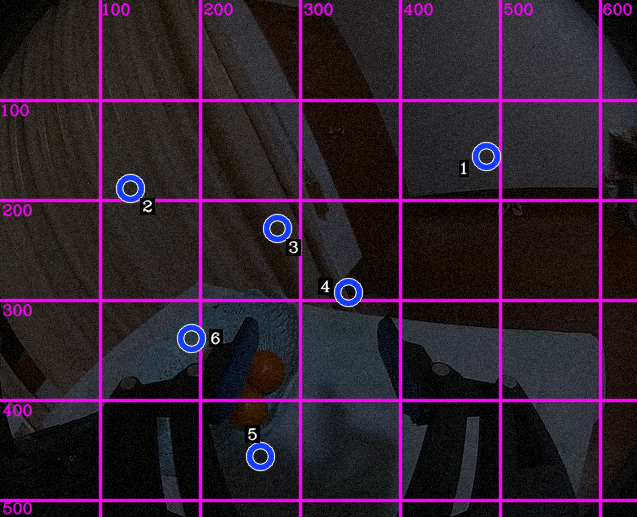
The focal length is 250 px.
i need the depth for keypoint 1 158 centimetres.
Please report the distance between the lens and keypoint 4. 151 centimetres.
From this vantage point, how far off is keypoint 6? 26 centimetres.
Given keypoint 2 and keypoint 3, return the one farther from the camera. Keypoint 3.
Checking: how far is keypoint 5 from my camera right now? 14 centimetres.
